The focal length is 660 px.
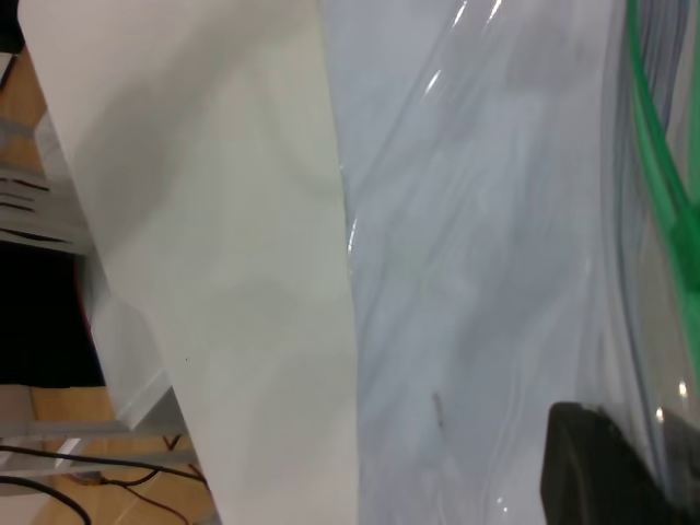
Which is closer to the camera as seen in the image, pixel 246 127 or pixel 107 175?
pixel 246 127

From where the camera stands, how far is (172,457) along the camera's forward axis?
3.273ft

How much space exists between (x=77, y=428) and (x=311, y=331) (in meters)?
0.70

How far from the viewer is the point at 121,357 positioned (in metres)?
1.04

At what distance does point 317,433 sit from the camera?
33.7 centimetres

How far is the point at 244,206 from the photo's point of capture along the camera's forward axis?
40.5cm

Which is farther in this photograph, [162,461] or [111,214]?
[162,461]

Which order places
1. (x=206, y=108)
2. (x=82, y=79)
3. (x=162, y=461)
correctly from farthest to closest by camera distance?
(x=162, y=461)
(x=82, y=79)
(x=206, y=108)

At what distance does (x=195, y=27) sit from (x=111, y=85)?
115 millimetres

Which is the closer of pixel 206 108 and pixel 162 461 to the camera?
pixel 206 108

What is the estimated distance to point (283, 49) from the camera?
1.308 ft

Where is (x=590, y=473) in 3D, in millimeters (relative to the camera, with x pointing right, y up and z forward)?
(35, -29, 96)

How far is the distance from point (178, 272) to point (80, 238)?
0.65 m

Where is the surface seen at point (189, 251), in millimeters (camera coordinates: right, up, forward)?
(-101, 11, 437)

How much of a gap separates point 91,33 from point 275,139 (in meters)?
0.29

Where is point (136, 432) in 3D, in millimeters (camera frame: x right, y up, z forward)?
(-316, -250, 1019)

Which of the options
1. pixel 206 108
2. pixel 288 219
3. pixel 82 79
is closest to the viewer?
pixel 288 219

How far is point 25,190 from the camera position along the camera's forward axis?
1.01 metres

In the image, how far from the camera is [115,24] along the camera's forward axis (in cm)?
55.6

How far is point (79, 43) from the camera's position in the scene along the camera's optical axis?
59.8cm

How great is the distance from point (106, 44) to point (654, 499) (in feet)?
1.84

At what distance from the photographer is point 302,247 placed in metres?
0.36

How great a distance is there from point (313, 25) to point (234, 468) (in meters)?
0.26
